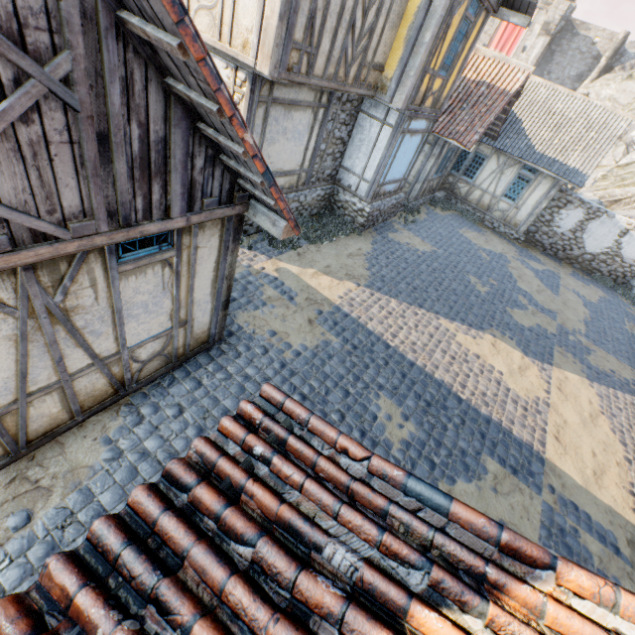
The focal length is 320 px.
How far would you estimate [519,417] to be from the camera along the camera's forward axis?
7473 mm

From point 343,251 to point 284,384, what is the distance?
230 inches

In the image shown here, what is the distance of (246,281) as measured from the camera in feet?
25.9

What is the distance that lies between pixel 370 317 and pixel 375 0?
722 centimetres

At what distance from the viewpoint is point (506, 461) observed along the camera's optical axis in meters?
6.42

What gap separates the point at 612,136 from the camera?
14.7 meters

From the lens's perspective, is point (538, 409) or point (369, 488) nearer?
point (369, 488)

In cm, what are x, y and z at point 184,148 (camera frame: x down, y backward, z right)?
(-157, -294, -124)

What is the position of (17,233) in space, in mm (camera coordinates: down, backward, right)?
(-621, -2354, -2225)

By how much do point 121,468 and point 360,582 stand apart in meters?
4.20

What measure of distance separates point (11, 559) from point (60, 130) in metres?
4.34

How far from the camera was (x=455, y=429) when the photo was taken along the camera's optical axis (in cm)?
661

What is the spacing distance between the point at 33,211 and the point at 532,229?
20.6m

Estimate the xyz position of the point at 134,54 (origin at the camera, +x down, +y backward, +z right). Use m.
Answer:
(-1.87, -2.25, -1.30)

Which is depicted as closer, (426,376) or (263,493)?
(263,493)

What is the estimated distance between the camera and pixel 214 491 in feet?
5.28

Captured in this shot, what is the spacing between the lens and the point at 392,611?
128 cm

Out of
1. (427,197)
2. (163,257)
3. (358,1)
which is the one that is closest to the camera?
(163,257)

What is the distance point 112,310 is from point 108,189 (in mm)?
1654

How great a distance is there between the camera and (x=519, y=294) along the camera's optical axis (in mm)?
12500

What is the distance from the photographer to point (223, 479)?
5.68 ft

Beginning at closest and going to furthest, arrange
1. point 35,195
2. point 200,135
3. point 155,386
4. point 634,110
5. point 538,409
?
point 35,195 → point 200,135 → point 155,386 → point 538,409 → point 634,110
